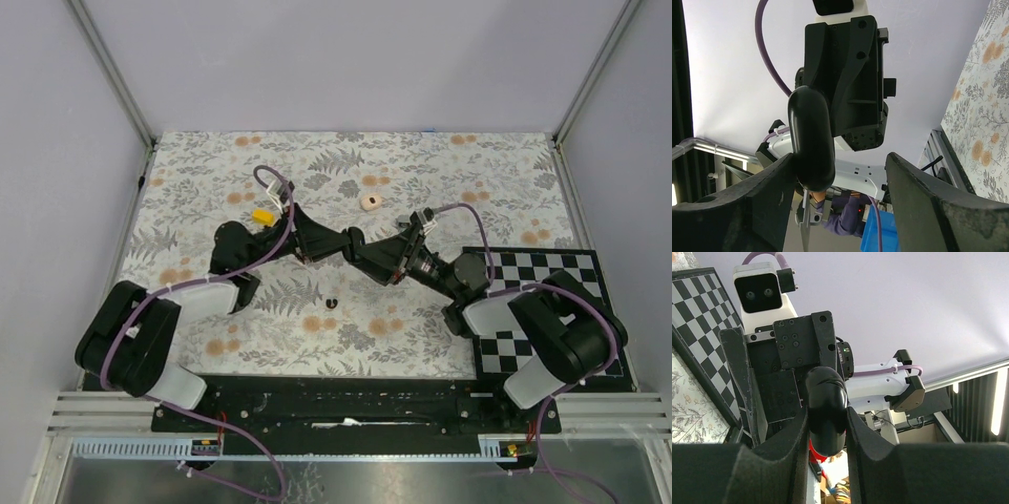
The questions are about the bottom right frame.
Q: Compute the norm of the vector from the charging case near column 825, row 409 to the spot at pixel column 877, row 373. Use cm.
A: 30.0 cm.
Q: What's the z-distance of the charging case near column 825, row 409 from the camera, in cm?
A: 12.7 cm.
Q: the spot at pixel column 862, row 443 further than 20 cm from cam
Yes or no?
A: No.
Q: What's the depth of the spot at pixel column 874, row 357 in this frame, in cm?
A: 84.5 cm.
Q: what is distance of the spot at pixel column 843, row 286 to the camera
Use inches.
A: 27.5 in.
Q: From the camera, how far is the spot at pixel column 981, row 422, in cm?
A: 388.8 cm.
